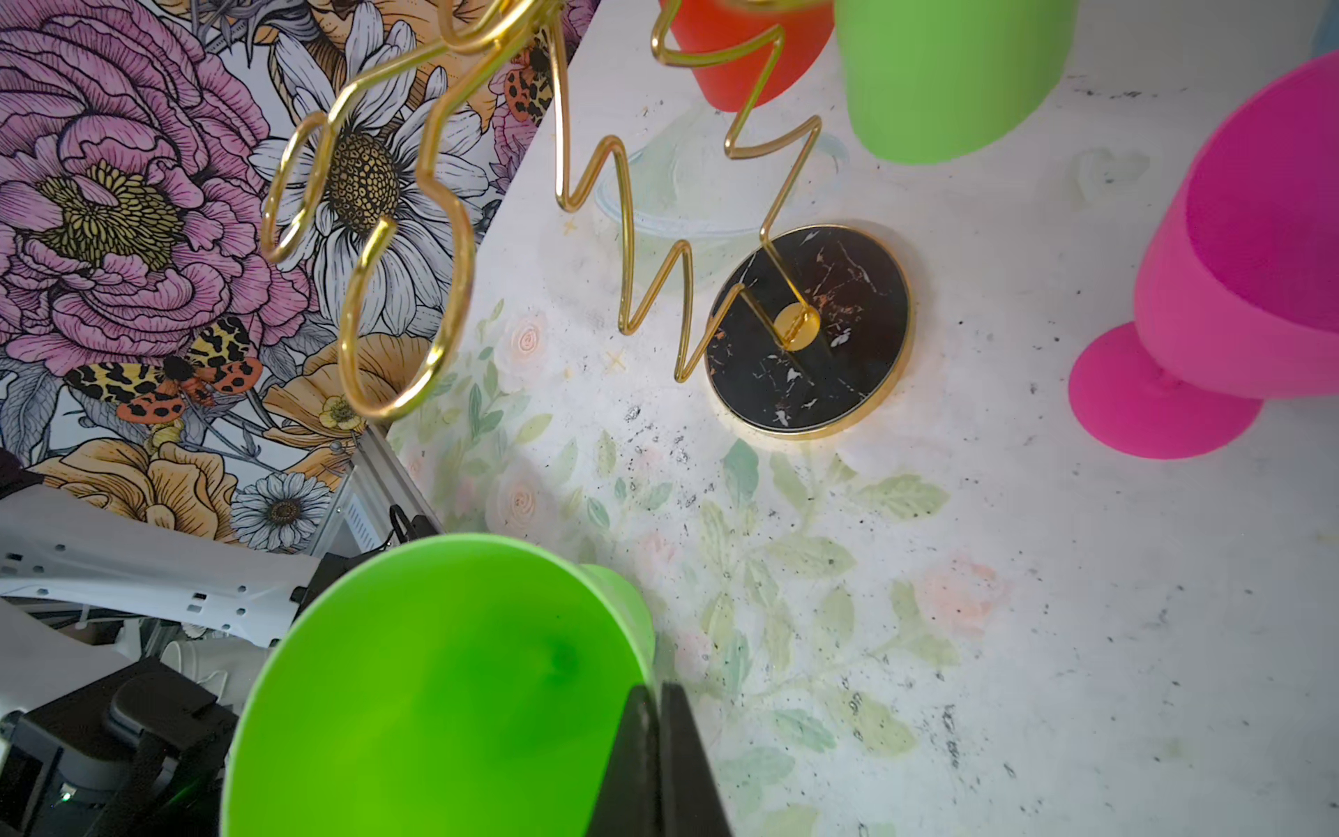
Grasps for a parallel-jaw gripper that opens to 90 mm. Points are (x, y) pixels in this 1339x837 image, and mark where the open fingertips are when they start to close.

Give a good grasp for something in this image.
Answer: [[736, 206], [779, 128]]

